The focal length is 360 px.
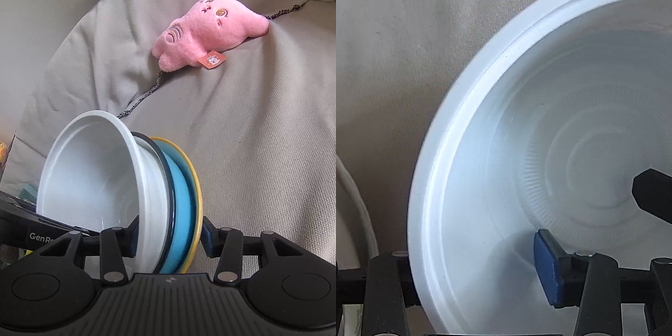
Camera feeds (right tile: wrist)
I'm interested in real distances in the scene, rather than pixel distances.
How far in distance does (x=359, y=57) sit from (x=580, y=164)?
174 millimetres

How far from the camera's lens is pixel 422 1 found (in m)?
0.224

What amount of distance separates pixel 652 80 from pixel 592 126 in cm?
3.2

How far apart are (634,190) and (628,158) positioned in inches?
0.57

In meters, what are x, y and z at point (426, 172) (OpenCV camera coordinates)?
(-0.019, 0.001, 0.088)

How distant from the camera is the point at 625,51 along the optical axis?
0.400ft

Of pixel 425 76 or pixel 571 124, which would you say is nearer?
pixel 571 124

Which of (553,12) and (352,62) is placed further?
(352,62)

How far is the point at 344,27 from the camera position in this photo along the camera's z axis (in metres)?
0.235

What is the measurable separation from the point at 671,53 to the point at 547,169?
68 millimetres

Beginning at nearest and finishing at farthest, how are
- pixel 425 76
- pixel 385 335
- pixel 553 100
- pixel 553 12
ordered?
pixel 385 335
pixel 553 12
pixel 553 100
pixel 425 76

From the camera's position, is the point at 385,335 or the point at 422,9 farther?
the point at 422,9

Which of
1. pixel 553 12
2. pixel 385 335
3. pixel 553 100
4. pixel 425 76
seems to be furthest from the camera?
pixel 425 76

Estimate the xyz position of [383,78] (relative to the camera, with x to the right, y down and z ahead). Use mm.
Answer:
(-81, -60, 228)

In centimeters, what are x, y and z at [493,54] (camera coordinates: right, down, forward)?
(-0.3, -2.7, 8.4)

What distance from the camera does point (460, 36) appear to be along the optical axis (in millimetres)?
218

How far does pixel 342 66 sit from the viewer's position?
0.769ft

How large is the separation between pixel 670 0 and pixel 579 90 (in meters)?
0.056

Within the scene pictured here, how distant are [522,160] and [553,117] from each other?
21 mm

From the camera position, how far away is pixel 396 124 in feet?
0.739

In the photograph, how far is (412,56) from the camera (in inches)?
8.83

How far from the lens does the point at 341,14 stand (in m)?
0.236

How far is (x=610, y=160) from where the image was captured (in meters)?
0.152
